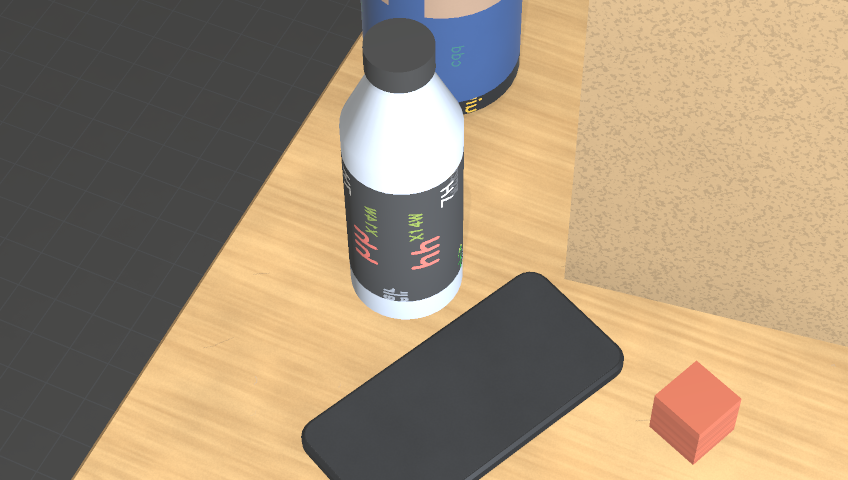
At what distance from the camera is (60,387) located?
166.9 cm

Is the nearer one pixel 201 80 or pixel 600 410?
pixel 600 410

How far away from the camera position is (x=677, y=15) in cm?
70.2

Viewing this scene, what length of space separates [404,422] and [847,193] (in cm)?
21.9

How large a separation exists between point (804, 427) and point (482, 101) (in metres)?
0.233

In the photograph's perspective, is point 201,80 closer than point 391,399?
No

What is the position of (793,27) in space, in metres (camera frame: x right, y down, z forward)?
(0.141, -0.081, 0.689)

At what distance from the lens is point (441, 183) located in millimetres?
778

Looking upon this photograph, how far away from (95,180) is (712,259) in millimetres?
1096

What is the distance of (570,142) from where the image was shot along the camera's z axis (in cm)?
91.5

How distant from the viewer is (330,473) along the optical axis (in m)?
0.797

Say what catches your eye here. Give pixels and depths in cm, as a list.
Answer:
- phone [468, 391]: 82.0 cm
- block [694, 412]: 79.0 cm

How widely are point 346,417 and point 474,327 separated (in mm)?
75

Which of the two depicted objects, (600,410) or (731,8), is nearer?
(731,8)

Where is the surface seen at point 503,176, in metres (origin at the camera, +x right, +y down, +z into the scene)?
(0.040, -0.032, 0.903)

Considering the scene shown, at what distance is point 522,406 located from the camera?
0.815 m

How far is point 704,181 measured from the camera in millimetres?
777

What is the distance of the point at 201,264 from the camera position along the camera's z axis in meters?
1.749
